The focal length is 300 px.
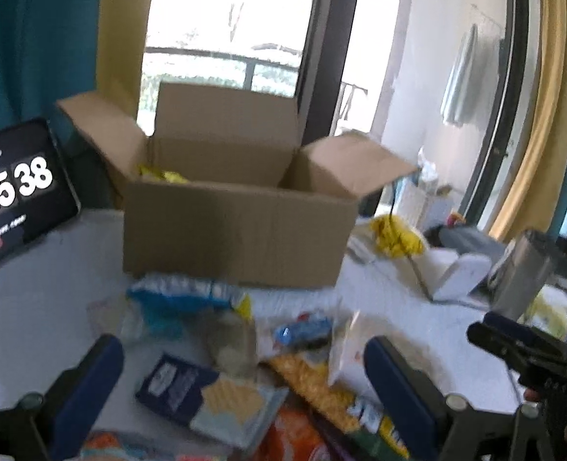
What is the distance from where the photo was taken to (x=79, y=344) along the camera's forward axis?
220 mm

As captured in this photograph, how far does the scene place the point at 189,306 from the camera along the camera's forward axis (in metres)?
0.243

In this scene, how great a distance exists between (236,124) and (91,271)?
0.347 metres

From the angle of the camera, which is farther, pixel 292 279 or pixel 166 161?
pixel 166 161

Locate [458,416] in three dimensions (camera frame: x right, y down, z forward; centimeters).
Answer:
(5.1, 4.8, 5.9)

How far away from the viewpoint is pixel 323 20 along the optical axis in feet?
1.581

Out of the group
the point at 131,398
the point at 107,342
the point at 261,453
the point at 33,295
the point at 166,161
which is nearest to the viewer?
the point at 107,342

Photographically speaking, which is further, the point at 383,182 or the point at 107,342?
the point at 383,182

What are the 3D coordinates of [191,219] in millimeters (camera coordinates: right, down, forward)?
(-92, -12, 291)

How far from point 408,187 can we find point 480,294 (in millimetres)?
253

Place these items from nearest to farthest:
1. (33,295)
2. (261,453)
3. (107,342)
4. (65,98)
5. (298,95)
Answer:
(107,342), (261,453), (33,295), (65,98), (298,95)

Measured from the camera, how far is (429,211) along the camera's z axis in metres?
0.554

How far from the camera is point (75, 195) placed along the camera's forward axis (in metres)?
0.378

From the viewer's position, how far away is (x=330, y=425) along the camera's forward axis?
7.48 inches

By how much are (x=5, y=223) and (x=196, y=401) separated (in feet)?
1.126

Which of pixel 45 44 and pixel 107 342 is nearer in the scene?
pixel 107 342

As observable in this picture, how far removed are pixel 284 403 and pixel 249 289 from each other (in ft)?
0.555

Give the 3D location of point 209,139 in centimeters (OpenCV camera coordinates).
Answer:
(-12.4, -16.0, 49.2)

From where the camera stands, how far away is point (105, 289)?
0.294 meters

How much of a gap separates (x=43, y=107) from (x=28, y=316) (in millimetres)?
309

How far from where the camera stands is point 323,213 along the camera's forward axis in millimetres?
337

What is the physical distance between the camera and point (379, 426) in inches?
7.19

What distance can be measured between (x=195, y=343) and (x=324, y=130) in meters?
0.487
